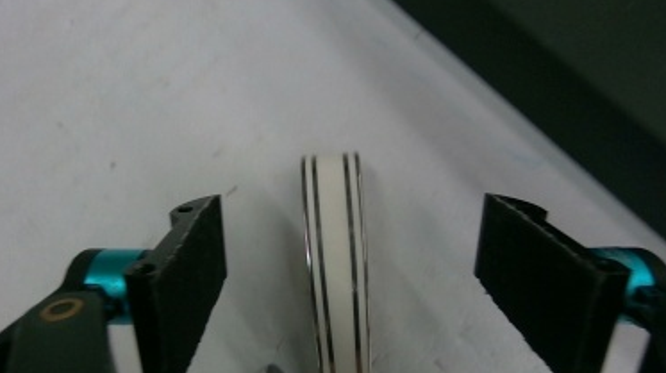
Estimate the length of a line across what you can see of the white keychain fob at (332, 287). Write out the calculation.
Physical span ≈ 1.6 cm
Edge pixels: (313, 289), (367, 285)
Span in the image = √((367 - 313)² + (289 - 285)²) = 54 px
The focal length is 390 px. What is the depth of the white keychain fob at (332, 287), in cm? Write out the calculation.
Distance from the camera = focal length × physical span / span in the image = 390 × 1.6 / 54 = 11.6 cm
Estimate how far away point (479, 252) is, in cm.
10.0
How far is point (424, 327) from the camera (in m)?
0.118
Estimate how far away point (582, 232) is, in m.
0.121
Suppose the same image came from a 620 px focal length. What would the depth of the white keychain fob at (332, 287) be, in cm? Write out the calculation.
Distance from the camera = focal length × physical span / span in the image = 620 × 1.6 / 54 = 18.4 cm
